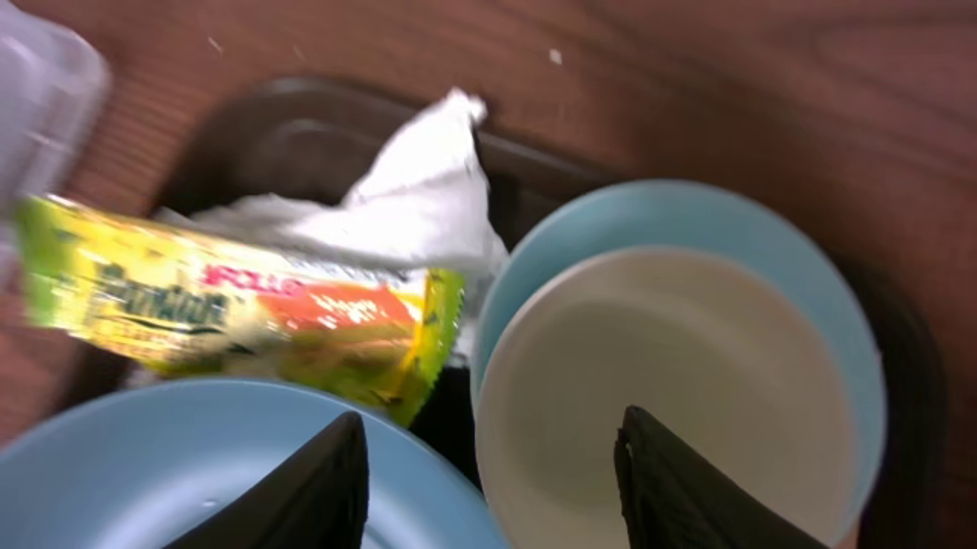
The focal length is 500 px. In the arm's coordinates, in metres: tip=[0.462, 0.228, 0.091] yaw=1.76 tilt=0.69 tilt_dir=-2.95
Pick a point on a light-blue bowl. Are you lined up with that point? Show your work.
Light-blue bowl: at (687, 214)
Spot straight below the gripper: (483, 439)
Gap right in the picture ≈ 0.065 m
Gap up in the picture ≈ 0.069 m
Picture right, in the arm's axes = (cos(yaw), sin(yaw)) = (cos(1.76), sin(1.76)) = (-0.188, 0.982)
Picture up, in the arm's axes = (-sin(yaw), cos(yaw)) = (-0.982, -0.188)
Move = gap right × picture right + gap up × picture up = 0.065 × (-0.188, 0.982) + 0.069 × (-0.982, -0.188) = (-0.080, 0.051) m
Goal = tip + move = (0.462, 0.228) + (-0.080, 0.051) = (0.382, 0.279) m
Length of the move = √((-0.080)² + 0.051²) = 0.095 m
Lined up (within 0.02 m)? 0.095 ≥ 0.02, so no
